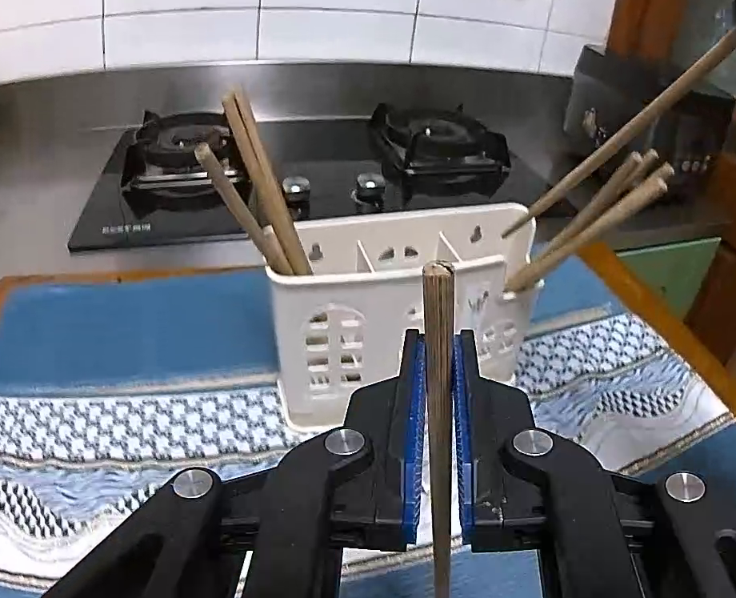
> Need depth of the white utensil caddy at (x=358, y=343) from the camera. Use centimeters. Digits only.
31.7
> Is the distance from the camera to the spot at (x=451, y=22) smaller than the distance from the camera to the spot at (x=482, y=331)?
no
> What's the range from the camera to the spot at (x=440, y=68), in centimeters? Digits only.
96.6
